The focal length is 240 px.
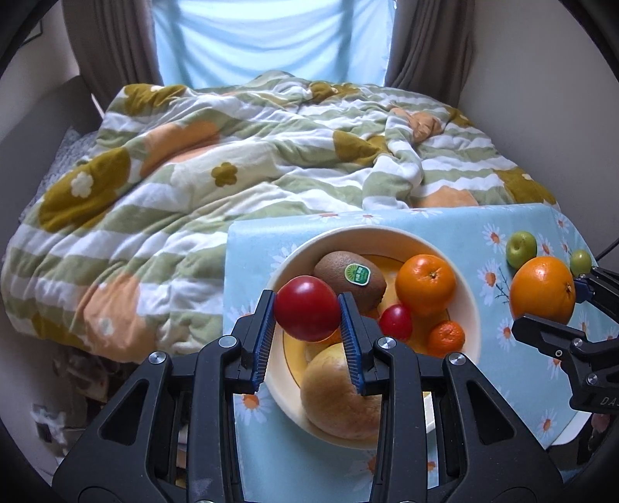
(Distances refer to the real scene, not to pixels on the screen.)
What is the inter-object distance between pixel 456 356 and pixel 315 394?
8.8 centimetres

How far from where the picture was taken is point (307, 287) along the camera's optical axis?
10.8 centimetres

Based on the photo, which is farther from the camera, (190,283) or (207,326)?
(190,283)

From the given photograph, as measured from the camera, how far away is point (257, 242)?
25.7 cm

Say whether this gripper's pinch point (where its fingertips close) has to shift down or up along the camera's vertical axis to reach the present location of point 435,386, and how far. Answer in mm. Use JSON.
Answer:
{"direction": "down", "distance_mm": 17}

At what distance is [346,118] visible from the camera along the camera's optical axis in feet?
2.565

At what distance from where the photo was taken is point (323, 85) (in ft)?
2.985

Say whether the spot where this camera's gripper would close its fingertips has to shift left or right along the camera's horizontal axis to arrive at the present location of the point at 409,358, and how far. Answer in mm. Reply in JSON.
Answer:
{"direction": "right", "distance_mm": 34}

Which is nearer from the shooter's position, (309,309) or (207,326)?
(309,309)

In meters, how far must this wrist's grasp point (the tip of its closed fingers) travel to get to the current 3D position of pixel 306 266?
0.083

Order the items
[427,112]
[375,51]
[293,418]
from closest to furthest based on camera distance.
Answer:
[293,418] → [427,112] → [375,51]

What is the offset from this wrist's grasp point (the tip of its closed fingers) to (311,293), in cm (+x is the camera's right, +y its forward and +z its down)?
(0.2, -2.4, -0.9)

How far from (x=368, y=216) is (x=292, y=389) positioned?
21.3 centimetres

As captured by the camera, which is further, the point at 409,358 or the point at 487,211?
the point at 487,211

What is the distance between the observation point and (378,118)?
75.5 cm

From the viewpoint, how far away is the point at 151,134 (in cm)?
52.3

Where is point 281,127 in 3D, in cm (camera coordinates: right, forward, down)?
(-8.1, 67.6, -33.4)

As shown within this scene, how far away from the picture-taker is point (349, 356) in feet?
0.276

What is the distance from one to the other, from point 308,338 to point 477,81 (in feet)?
4.828

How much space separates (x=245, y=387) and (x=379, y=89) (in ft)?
4.120

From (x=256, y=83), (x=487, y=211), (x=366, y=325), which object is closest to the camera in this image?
(x=366, y=325)

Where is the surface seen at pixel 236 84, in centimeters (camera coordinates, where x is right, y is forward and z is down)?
(-40.0, 111.0, -86.5)

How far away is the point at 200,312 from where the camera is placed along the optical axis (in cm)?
37.2

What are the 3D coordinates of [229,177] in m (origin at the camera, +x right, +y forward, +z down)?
(-0.190, 0.550, -0.146)

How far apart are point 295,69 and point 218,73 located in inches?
17.27

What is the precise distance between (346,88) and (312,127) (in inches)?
18.63

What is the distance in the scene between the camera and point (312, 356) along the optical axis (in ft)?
0.603
